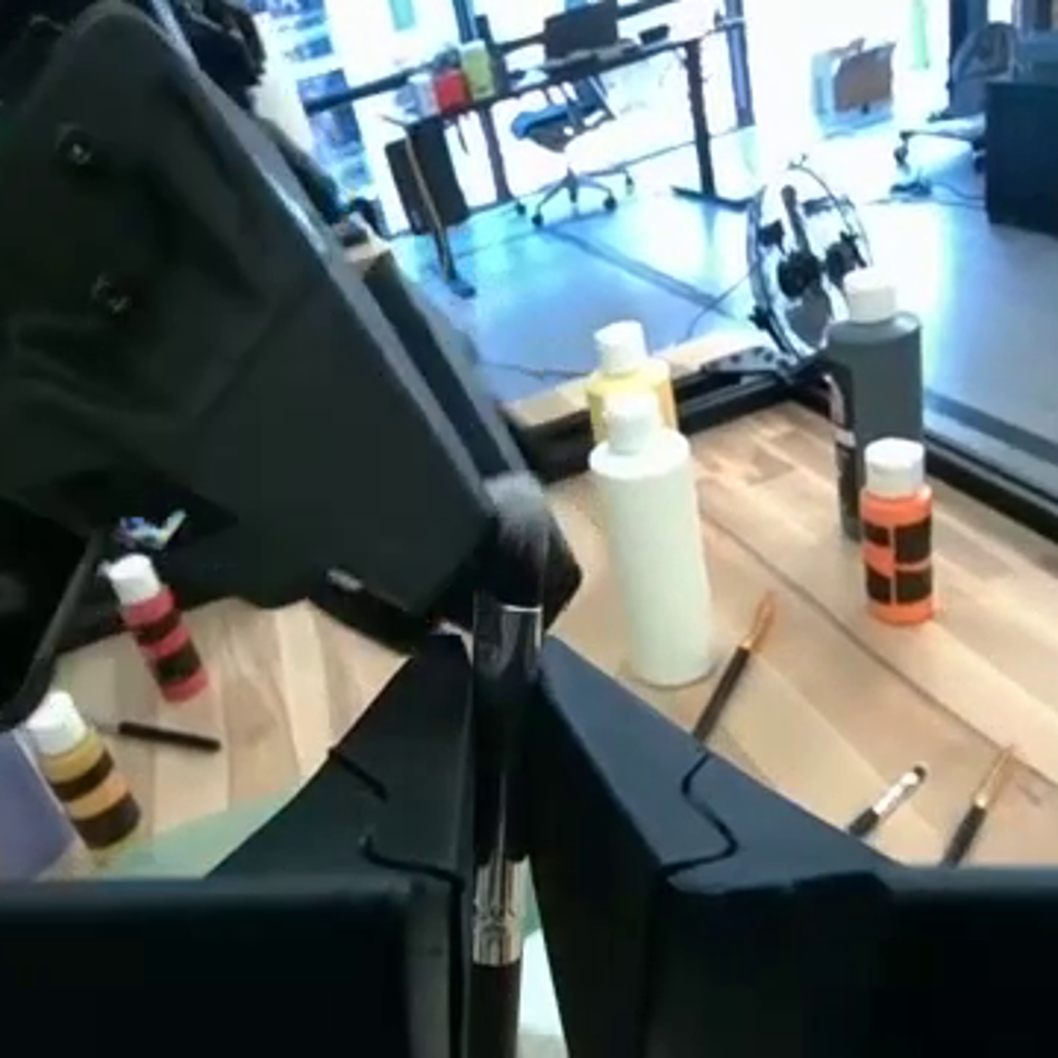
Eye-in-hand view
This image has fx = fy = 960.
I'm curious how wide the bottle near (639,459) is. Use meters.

Probably around 0.047 meters.

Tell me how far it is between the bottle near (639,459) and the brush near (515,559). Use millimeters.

roughly 391 millimeters

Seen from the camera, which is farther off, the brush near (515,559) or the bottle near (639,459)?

Farther: the bottle

